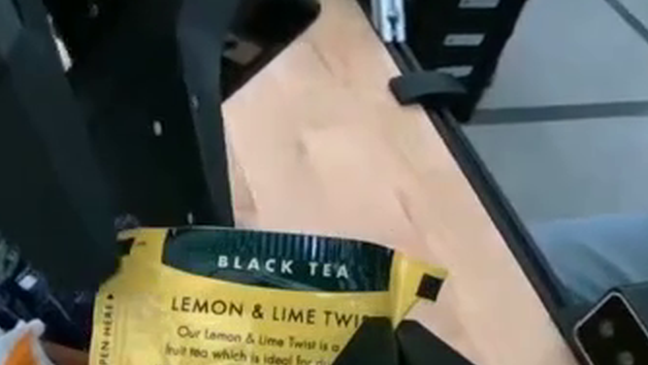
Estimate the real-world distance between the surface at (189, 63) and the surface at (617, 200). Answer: Roughly 1822 mm
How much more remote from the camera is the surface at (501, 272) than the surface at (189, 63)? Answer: Roughly 235 mm
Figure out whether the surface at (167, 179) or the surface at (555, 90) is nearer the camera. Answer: The surface at (167, 179)
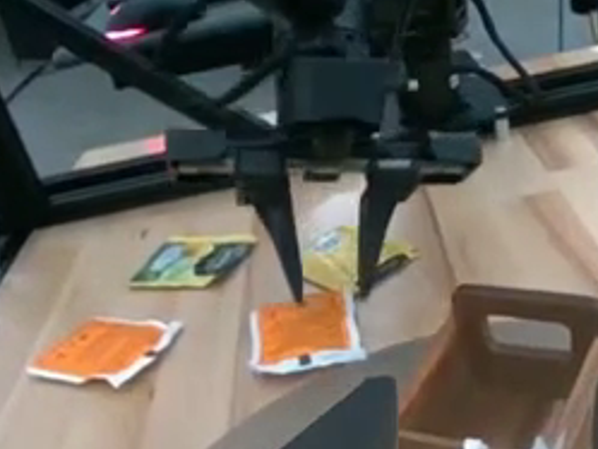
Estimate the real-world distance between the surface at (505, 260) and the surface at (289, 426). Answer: Roughly 182 mm
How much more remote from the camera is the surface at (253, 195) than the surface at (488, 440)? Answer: Roughly 127 mm
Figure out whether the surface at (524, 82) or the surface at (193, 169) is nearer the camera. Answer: The surface at (193, 169)
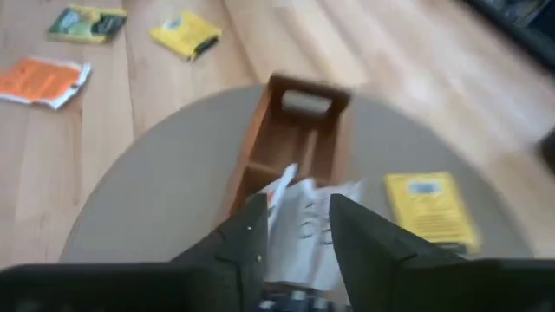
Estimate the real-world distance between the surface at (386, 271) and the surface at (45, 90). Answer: Roughly 349 mm
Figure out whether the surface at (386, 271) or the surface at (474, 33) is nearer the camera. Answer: The surface at (386, 271)
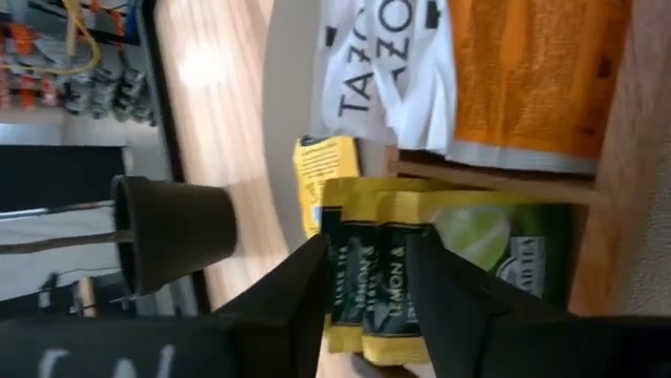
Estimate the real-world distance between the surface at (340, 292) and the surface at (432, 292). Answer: Roughly 52 mm
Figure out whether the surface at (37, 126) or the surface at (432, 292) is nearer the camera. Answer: The surface at (432, 292)
